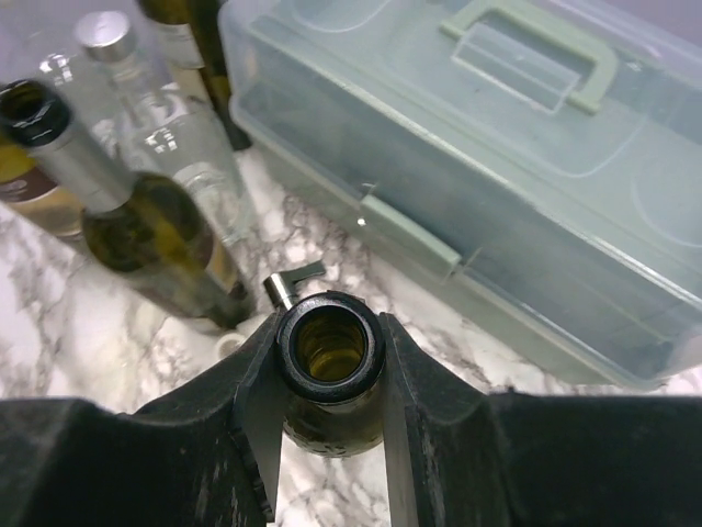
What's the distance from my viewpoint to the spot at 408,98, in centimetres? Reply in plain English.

Around 28.1cm.

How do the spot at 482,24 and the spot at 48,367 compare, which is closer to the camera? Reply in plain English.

The spot at 482,24 is in front.

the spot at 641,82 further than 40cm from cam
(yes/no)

No.

